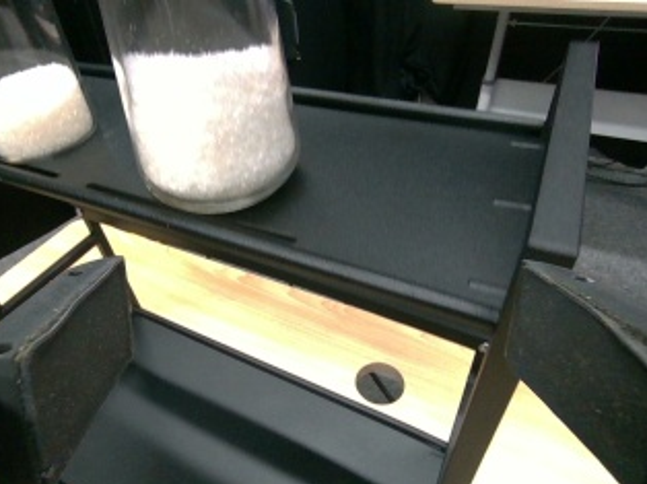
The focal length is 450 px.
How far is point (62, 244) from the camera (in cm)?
64.3
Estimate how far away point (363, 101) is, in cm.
21.6
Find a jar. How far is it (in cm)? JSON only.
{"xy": [198, 68], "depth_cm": 13.3}
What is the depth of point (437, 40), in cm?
200.0
